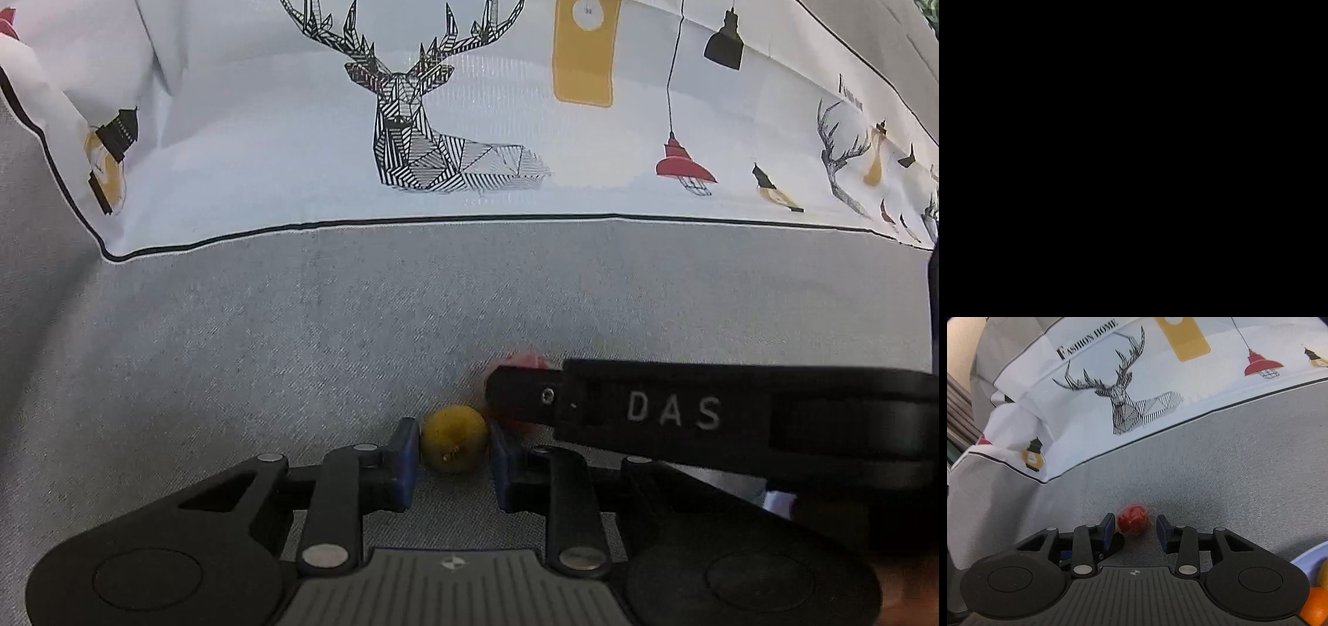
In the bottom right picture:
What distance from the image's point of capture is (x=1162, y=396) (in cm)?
26.7

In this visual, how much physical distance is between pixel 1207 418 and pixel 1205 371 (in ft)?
0.335

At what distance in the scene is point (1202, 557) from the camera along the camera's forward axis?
123 millimetres

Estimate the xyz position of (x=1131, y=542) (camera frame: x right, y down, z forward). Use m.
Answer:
(-0.005, 0.069, 0.178)

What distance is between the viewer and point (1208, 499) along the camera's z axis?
15.9cm

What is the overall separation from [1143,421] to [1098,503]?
0.140 metres

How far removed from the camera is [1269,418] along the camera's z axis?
6.16 inches

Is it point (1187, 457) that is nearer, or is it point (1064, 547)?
point (1064, 547)

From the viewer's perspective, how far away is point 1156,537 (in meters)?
0.168

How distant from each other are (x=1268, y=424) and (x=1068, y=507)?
0.291m

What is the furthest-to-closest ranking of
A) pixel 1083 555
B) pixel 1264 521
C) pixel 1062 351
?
pixel 1062 351 > pixel 1264 521 > pixel 1083 555

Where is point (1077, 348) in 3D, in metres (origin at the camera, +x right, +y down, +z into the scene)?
(-0.109, -0.240, 0.257)

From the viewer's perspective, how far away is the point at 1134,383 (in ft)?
0.934

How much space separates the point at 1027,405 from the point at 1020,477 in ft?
0.519

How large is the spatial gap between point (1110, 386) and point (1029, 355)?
0.639 feet

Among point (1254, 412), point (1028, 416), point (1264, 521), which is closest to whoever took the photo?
point (1264, 521)

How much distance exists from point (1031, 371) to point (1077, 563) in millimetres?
379

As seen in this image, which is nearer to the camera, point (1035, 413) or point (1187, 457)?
point (1187, 457)

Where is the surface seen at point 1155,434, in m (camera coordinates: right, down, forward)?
(0.027, -0.057, 0.237)

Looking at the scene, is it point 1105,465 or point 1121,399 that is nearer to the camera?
point 1105,465

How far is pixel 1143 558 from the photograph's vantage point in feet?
0.533

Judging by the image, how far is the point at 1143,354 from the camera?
257 mm

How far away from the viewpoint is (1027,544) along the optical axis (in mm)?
70
